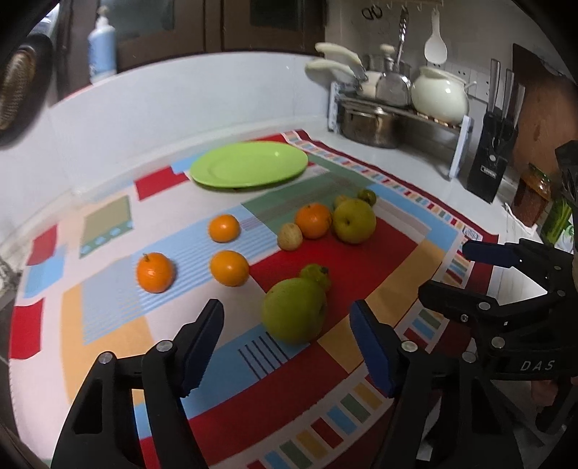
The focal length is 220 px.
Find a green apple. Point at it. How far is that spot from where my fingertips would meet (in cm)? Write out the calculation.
Where the fingertips would meet: at (286, 302), depth ≈ 13.1 cm
Green apple: at (294, 310), depth ≈ 13.8 cm
Ahead = object depth - fingertip depth = 13.8 - 13.1 = 0.7 cm
Right of the fingertips ≈ 0.6 cm
Down from the fingertips ≈ 0.7 cm
Straight-line distance = sqrt(ahead^2 + right^2 + down^2) = sqrt(0.7^2 + 0.6^2 + 0.7^2) = 1.2 cm
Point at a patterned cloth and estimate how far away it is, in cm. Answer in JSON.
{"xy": [390, 274], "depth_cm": 21.3}
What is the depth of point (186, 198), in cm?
32.9
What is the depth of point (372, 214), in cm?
22.7
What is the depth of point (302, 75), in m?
0.48
